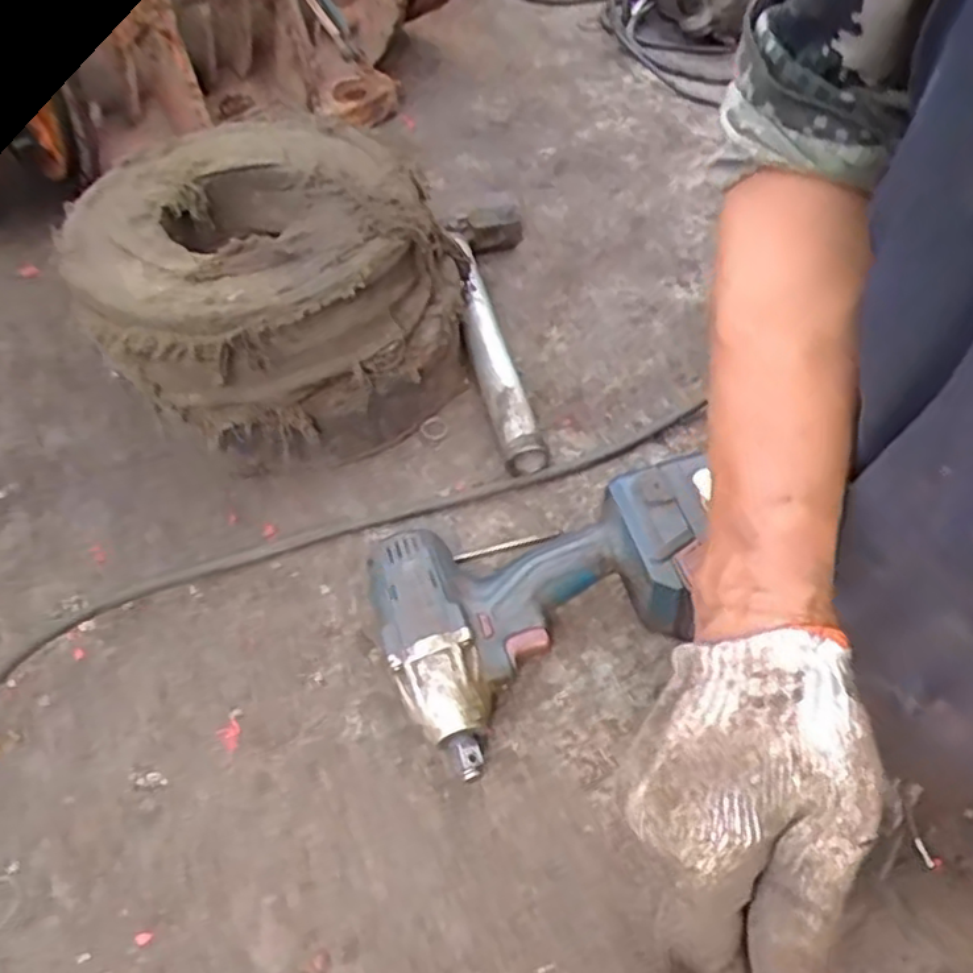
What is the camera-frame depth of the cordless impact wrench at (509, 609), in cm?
49.9
